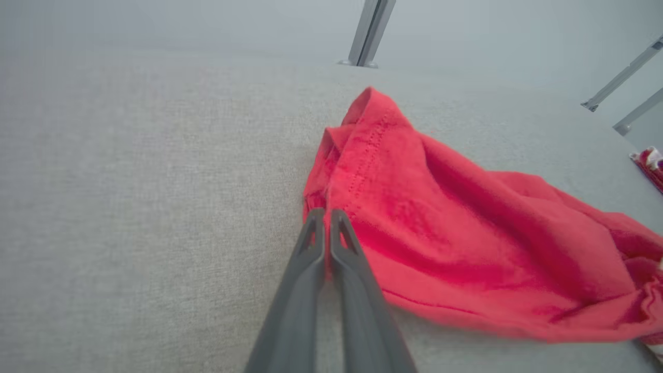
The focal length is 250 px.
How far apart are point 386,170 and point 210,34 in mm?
541

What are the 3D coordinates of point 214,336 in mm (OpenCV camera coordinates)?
(-57, 66, 121)

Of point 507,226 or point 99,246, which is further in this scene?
point 507,226

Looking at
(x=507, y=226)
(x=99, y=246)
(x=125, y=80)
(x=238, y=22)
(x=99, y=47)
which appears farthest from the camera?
(x=238, y=22)

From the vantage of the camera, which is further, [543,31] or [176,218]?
[543,31]

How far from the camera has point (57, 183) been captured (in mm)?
145

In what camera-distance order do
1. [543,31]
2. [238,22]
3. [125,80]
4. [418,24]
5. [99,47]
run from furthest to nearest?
[543,31]
[418,24]
[238,22]
[99,47]
[125,80]

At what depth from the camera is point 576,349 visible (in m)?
0.164

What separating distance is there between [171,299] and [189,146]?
109 millimetres

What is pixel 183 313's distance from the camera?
123 mm

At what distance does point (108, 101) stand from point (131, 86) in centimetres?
2.7

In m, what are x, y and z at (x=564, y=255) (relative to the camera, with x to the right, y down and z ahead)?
(0.147, 0.035, 0.154)

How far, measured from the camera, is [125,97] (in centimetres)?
20.2

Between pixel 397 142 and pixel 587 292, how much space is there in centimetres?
16.0

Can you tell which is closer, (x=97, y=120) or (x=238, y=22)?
(x=97, y=120)

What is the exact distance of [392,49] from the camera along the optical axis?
0.619m

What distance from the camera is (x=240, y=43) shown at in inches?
20.45

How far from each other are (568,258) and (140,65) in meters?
0.381

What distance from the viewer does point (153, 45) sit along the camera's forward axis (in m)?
0.482

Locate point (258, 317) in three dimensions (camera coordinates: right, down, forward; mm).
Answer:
(-38, 61, 130)

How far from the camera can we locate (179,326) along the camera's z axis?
12.0cm

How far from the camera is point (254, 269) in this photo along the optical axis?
5.61 inches

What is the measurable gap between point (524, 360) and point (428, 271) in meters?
0.091
